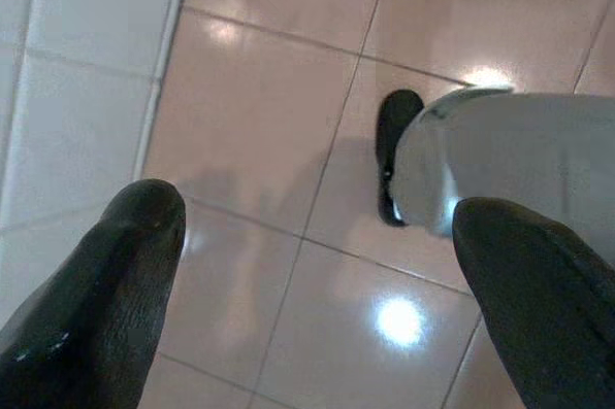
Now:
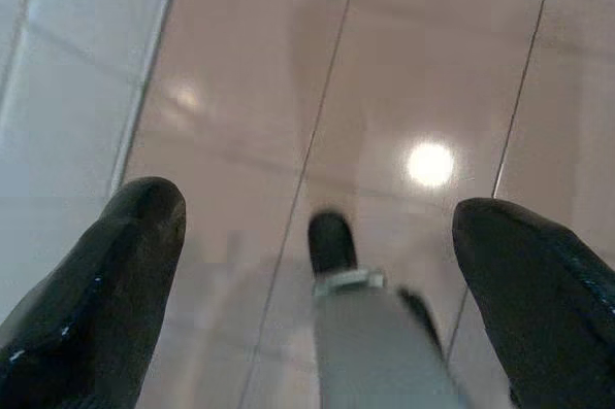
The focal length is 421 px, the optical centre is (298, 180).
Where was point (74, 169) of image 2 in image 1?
[123, 25]
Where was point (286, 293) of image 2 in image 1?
[342, 173]
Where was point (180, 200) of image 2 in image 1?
on the gripper
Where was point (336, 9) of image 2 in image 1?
out of view
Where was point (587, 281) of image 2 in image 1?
on the gripper
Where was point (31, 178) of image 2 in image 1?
[79, 21]
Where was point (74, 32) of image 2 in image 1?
out of view
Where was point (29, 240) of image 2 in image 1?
[80, 93]
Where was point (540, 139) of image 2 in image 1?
out of view
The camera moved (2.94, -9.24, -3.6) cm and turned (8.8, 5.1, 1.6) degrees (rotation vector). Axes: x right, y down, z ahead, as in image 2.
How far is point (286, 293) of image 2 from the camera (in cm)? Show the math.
Match in image 1: (342, 173)
Lens distortion: small
Without the rotation = (342, 173) rotated by (-8.8, -5.1, -1.6) degrees = (305, 237)
Shift in y = 237 - 293 = -56 px
Pixels from centre = 237 - 180 = 57 px
Depth = (focal length * move down - pixels from centre * move ahead) / shift = (421 * (-9.24) - 57 * (-3.6)) / (-56) = (-3890.04 - (-205.2)) / (-56) = -3684.84 / (-56) = 65.8 cm
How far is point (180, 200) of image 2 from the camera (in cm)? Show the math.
Match in image 1: it moves with the camera, so can't triangulate
Depth by eye ≈ 9.5 cm
